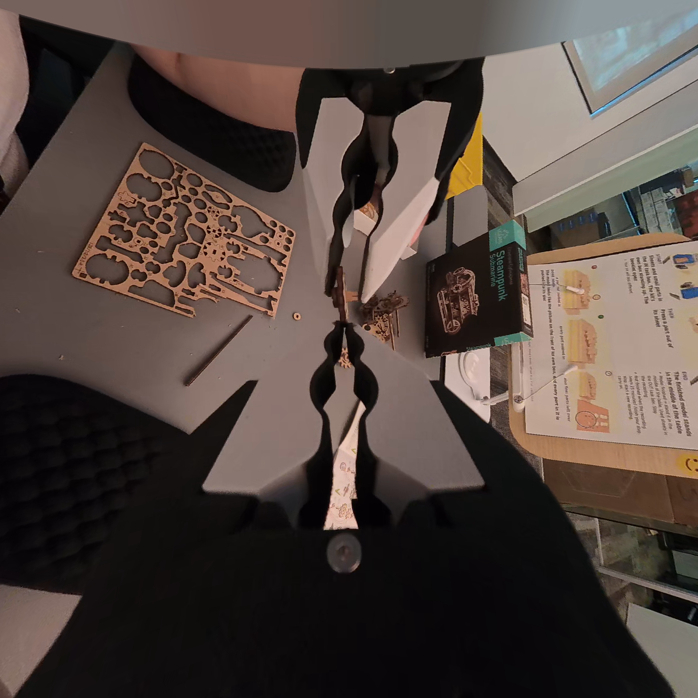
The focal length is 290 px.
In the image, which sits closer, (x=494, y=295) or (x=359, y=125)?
(x=359, y=125)

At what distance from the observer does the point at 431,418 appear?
0.081 metres

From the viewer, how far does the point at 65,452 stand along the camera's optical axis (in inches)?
8.63

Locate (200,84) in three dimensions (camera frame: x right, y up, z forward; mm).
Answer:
(-145, 259, 287)

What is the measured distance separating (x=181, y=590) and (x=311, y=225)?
5.56 inches

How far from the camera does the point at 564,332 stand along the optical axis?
0.448 m

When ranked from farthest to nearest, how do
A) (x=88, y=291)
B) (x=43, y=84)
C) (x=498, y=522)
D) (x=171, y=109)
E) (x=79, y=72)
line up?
1. (x=79, y=72)
2. (x=43, y=84)
3. (x=171, y=109)
4. (x=88, y=291)
5. (x=498, y=522)

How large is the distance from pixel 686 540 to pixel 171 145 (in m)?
7.193

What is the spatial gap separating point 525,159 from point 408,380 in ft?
12.654

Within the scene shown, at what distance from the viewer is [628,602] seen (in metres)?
3.163

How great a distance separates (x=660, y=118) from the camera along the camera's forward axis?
7.707 feet

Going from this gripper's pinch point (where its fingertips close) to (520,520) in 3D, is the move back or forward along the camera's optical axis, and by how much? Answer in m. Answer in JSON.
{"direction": "back", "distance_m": 0.095}

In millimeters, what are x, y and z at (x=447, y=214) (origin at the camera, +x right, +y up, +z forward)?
(228, 311, 678)

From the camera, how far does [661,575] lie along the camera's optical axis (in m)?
4.091

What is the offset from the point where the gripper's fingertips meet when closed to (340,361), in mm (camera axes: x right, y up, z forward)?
(-10, -31, 256)

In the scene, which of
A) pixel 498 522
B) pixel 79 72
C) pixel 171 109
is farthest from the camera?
pixel 79 72

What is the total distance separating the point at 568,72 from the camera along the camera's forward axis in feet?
7.560

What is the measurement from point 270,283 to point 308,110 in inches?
9.28

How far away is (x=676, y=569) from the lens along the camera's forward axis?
4.397 metres

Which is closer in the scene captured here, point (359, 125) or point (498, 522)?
point (498, 522)

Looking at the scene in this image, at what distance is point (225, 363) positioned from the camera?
0.320m

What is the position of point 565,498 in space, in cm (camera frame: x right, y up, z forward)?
(165.5, -114.8, 224.3)

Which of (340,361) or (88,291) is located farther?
(340,361)

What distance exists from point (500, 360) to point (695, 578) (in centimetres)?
522.5

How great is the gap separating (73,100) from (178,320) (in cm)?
28.0

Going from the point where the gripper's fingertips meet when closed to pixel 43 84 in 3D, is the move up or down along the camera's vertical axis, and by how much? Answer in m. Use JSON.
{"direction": "up", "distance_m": 0.296}

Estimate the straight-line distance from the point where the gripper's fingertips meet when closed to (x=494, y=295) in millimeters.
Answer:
381
